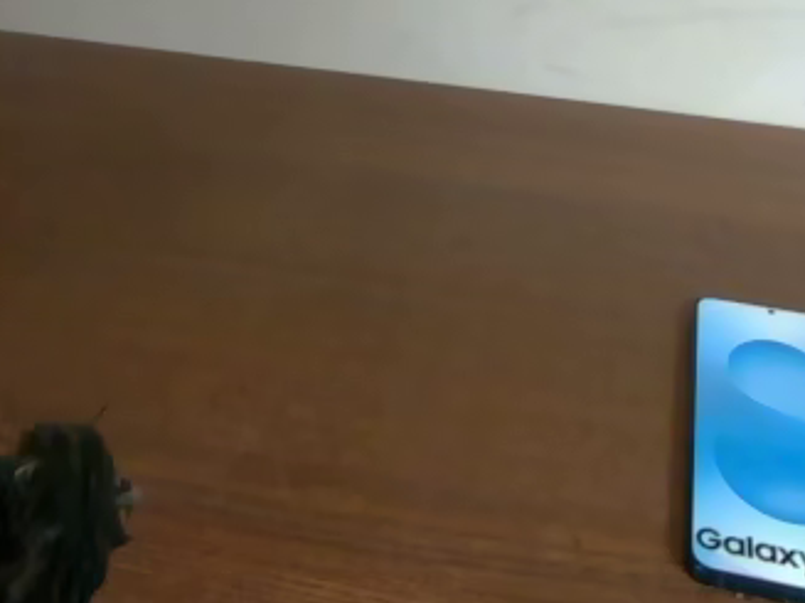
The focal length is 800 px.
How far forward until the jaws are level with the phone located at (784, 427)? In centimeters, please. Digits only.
18.4
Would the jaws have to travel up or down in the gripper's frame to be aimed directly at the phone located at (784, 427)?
down
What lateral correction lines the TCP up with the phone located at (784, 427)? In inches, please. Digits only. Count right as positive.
4.5
